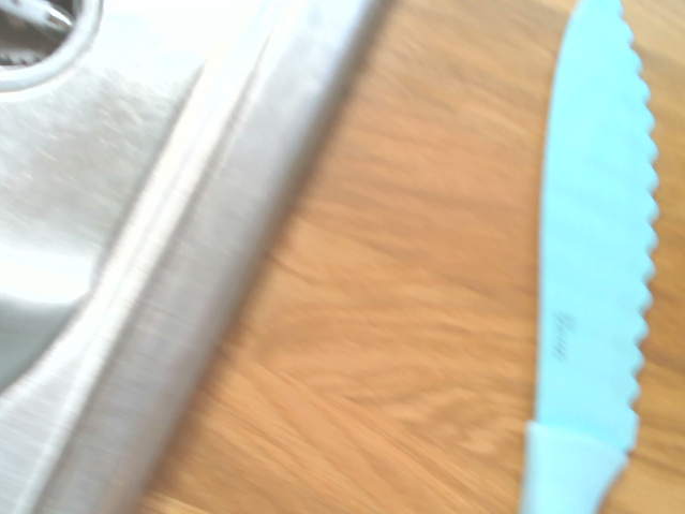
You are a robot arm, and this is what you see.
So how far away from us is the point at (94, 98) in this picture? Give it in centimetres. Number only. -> 20
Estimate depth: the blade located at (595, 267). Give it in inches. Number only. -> 8
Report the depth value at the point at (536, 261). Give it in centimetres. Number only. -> 21
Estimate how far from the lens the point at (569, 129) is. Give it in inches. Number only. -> 8
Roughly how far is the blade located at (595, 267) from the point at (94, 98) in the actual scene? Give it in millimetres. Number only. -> 163
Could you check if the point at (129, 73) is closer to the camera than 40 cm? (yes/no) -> Yes.
